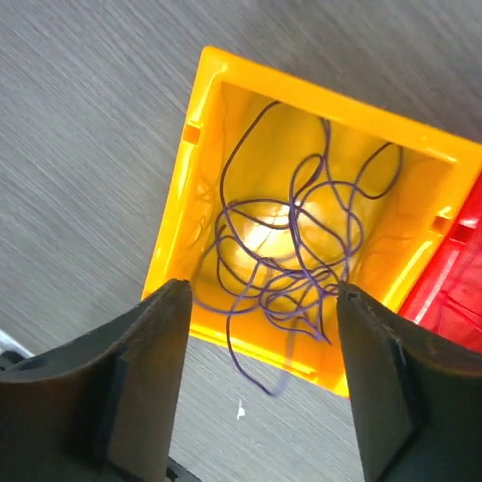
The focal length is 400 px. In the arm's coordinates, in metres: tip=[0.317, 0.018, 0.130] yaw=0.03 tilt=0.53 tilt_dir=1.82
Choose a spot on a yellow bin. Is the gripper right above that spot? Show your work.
Yellow bin: at (408, 223)
Spot straight below the gripper: (286, 211)
Gap right in the image ≈ 0.062 m
Gap up in the image ≈ 0.013 m (measured in the arm's xy plane; from this camera angle, the point appears below the landing spot)
Image right, in the arm's axes = (cos(yaw), sin(yaw)) = (cos(0.03), sin(0.03)) = (1.000, 0.030)
Image up, in the arm's axes = (-sin(yaw), cos(yaw)) = (-0.030, 1.000)
Move = gap right × image right + gap up × image up = 0.062 × (1.000, 0.030) + 0.013 × (-0.030, 1.000) = (0.062, 0.015) m
Target = tip + move = (0.317, 0.018) + (0.062, 0.015) = (0.379, 0.033) m
Length of the move = √(0.062² + 0.015²) = 0.064 m
Lined up (within 0.02 m)? 0.064 ≥ 0.02, so no
